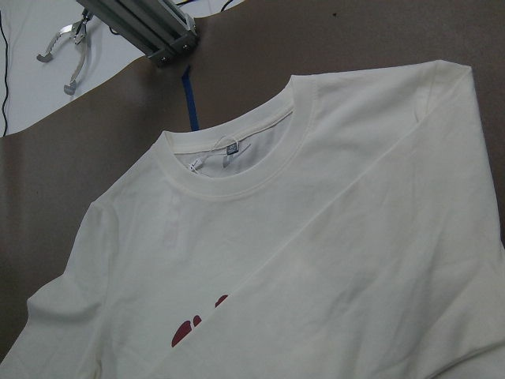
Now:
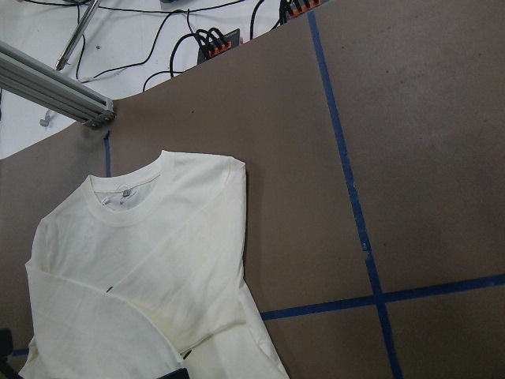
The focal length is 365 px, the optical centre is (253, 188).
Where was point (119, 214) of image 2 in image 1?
[223, 181]
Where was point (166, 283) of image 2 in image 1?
[335, 282]
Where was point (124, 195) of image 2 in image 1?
[229, 152]
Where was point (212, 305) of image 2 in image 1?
[446, 315]
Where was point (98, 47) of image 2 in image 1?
out of view
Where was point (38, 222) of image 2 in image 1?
[84, 208]
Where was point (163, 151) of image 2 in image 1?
[294, 77]
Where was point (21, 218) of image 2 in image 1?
[56, 206]
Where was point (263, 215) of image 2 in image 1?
out of view
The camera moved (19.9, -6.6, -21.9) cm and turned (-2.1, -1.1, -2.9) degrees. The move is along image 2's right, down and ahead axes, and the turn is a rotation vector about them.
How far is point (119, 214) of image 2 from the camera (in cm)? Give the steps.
In image 1: (223, 181)
Lens distortion: small
Without the rotation = (223, 181) rotated by (2.1, 1.1, 2.9) degrees = (231, 166)
Parallax in x = 231 - 119 = 112 px
Pixels from centre = 231 - 253 = -22 px
Depth = (focal length · move right - pixels from centre · move ahead) / parallax = (365 · 19.9 - (-22) · (-21.9)) / 112 = (7263.5 - 481.8) / 112 = 6781.7 / 112 = 60.6 cm
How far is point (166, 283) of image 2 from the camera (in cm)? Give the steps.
In image 1: (335, 282)
Lens distortion: small
Without the rotation = (335, 282) rotated by (2.1, 1.1, 2.9) degrees = (337, 272)
Parallax in x = 337 - 166 = 171 px
Pixels from centre = 337 - 253 = 84 px
Depth = (focal length · move right - pixels from centre · move ahead) / parallax = (365 · 19.9 - 84 · (-21.9)) / 171 = (7263.5 - (-1839.6)) / 171 = 9103.1 / 171 = 53.2 cm
